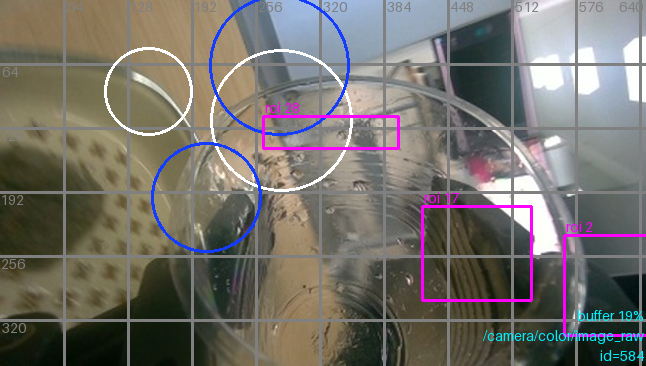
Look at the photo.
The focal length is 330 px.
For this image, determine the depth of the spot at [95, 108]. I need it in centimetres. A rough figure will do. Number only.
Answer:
14
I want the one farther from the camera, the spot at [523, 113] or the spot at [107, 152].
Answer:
spot at [523, 113]
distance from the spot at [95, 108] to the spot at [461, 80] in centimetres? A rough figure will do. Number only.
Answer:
181
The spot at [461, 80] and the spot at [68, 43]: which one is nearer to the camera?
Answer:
spot at [68, 43]
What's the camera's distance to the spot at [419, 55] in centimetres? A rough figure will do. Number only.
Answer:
167
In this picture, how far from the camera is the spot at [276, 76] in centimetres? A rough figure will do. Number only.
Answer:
191
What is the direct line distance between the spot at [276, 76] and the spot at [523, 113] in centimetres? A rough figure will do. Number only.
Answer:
135
